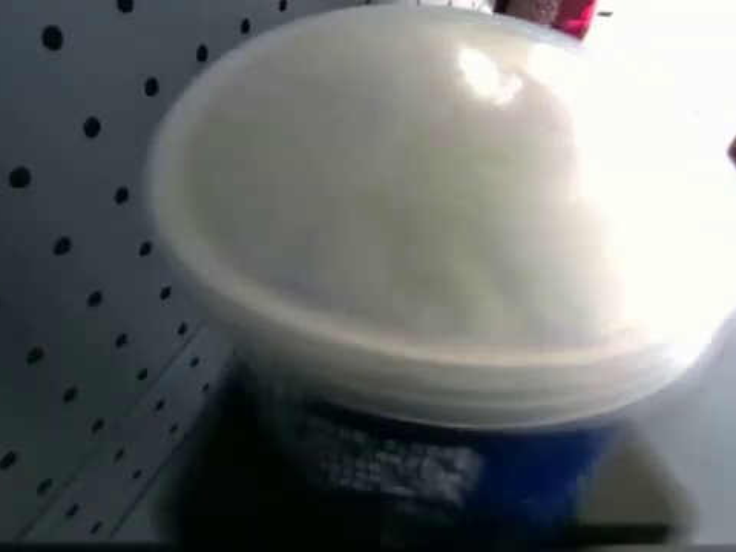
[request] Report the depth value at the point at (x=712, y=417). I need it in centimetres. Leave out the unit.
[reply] 26
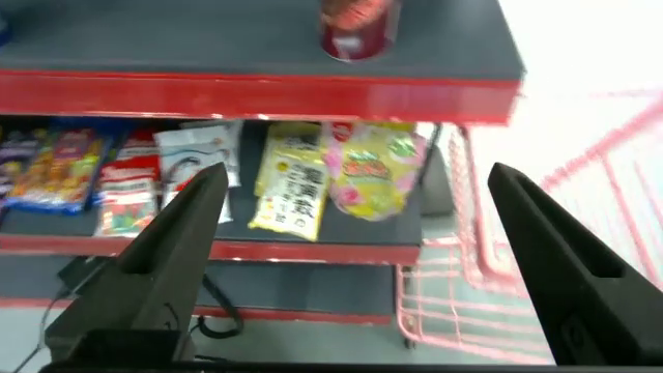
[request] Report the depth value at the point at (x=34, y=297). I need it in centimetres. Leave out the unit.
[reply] 99
